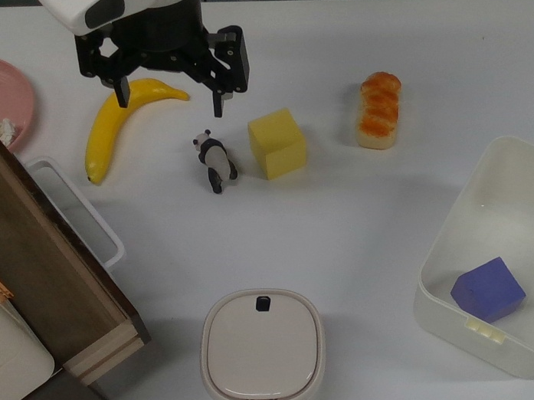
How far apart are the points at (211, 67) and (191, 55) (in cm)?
4.1
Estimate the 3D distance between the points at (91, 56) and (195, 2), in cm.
12.1
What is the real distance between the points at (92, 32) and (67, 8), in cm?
11.9
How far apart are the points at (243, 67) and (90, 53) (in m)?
0.135
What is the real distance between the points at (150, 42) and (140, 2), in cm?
5.5
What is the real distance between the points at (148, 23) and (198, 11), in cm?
4.9
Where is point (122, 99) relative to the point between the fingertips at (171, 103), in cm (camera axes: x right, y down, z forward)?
-4.3, 0.0, -2.1
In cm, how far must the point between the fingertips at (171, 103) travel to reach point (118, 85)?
5.7
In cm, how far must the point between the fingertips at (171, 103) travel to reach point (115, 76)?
6.7
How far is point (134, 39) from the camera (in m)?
0.552
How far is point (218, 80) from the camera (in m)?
0.636
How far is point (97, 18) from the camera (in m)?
0.490
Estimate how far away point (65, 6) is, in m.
0.474
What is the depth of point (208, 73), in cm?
62.5
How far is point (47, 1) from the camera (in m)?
0.480
